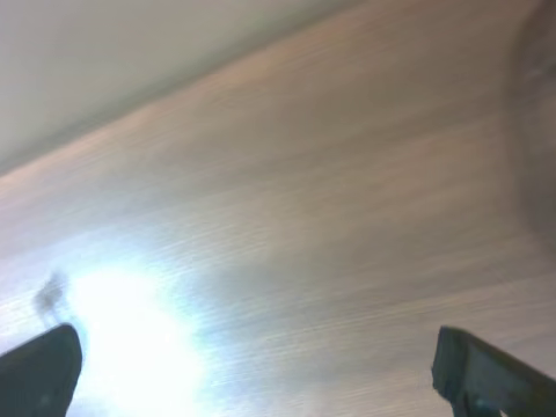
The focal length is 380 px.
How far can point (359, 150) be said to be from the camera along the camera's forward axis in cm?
29.7

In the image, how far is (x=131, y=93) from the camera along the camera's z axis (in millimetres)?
368

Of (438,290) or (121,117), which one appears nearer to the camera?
(438,290)

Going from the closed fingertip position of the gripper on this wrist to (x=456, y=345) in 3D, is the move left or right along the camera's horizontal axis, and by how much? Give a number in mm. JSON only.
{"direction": "right", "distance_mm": 46}

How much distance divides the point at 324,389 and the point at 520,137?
228 mm

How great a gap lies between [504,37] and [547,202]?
0.124 metres

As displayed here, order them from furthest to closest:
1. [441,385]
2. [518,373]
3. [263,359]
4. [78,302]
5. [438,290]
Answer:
[78,302] → [263,359] → [438,290] → [441,385] → [518,373]

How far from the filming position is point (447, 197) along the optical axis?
0.900 feet

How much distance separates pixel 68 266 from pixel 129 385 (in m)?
0.128

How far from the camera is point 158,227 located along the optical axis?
13.28 inches

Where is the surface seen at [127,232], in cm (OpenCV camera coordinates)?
(-14.1, 2.2, 34.6)

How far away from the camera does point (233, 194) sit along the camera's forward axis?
0.321 metres

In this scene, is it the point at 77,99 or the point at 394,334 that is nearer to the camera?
the point at 394,334

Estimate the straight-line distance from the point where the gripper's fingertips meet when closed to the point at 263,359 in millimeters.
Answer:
217

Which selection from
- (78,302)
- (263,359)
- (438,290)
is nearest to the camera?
(438,290)

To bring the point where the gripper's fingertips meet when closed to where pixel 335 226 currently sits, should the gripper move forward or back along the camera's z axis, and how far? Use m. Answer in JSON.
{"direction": "forward", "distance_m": 0.199}

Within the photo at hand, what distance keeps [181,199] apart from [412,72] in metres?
0.219

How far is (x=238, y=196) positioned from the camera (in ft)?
1.051

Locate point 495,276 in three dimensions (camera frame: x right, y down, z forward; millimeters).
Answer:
(147, 46, 259)

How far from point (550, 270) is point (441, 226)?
71 millimetres

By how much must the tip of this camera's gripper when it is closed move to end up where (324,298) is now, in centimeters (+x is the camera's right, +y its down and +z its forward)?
(4.0, 3.4, 19.3)

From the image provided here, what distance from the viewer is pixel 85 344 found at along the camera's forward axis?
0.342 meters

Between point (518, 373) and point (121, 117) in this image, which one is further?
point (121, 117)

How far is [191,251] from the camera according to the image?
32.5 cm

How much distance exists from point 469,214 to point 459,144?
52 mm

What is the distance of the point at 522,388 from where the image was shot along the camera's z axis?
69mm

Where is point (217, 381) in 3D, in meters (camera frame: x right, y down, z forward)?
(-0.050, 0.141, 0.302)
